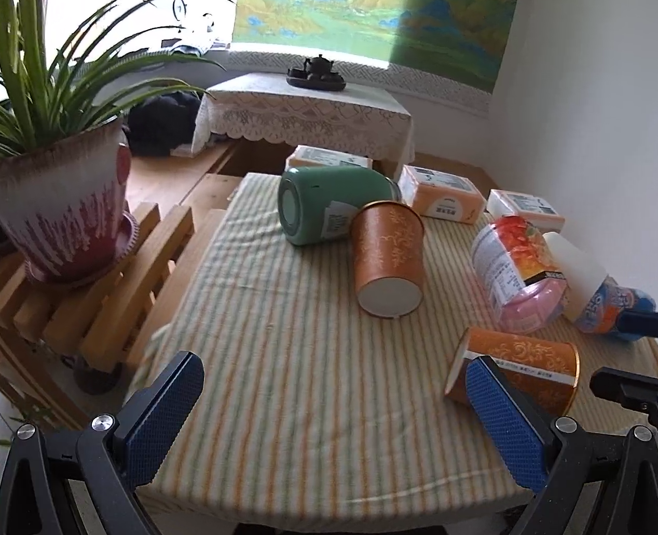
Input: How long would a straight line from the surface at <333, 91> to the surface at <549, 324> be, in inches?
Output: Around 44.9 inches.
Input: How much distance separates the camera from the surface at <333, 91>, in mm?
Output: Around 1119 millimetres.
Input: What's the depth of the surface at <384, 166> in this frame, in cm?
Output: Around 114.5 centimetres.
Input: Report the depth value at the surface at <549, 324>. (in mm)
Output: Around 298 millimetres.
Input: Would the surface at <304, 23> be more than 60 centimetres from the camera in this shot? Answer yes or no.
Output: Yes.
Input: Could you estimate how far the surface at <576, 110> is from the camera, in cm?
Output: Around 93.7 centimetres.
